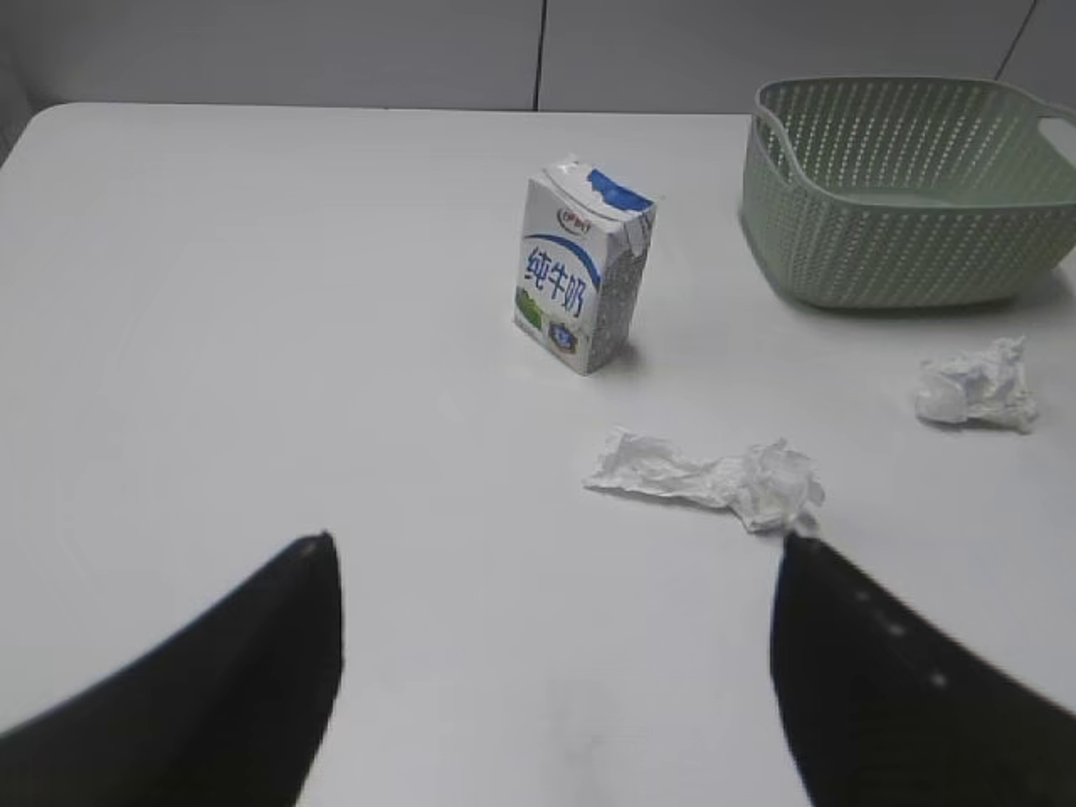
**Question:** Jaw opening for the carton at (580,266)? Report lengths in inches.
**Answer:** 2.4in

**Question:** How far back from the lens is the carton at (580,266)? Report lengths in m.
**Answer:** 0.392m

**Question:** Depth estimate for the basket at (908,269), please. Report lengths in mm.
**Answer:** 483mm

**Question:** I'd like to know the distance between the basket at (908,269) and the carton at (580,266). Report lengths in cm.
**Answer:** 21.5cm

